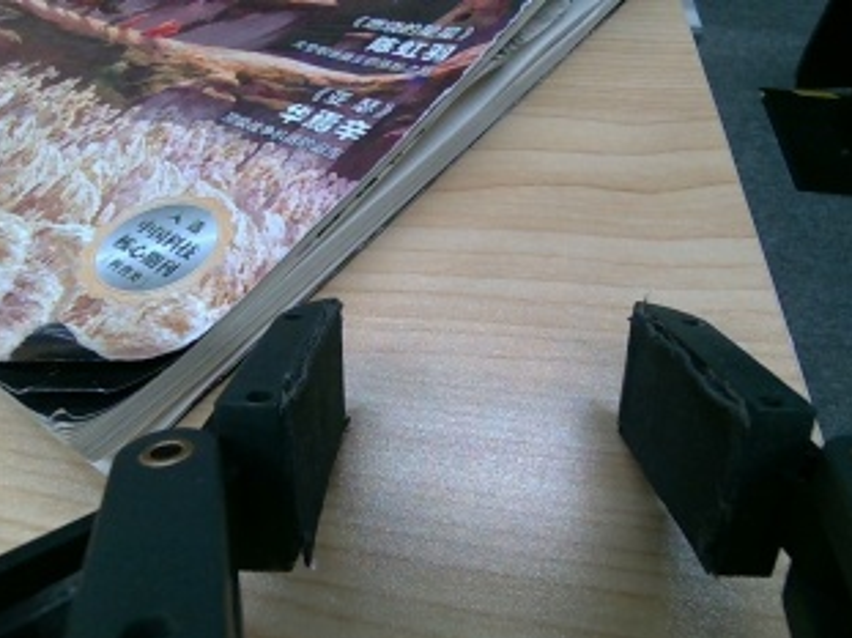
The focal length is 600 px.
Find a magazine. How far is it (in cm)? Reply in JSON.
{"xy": [138, 160], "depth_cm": 13.8}
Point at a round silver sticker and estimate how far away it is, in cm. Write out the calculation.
Position in the image: (160, 245)
Opposite edges: (99, 276), (214, 219)
Size in the image = √((214 − 99)² + (276 − 219)²) = 128 px
Physical size ≈ 2.5 cm
Depth = focal length × physical size ÷ size in the image = 600 × 2.5 ÷ 128 = 11.7 cm
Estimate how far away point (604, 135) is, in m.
0.158
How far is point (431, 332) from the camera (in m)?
0.123
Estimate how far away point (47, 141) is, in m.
0.144
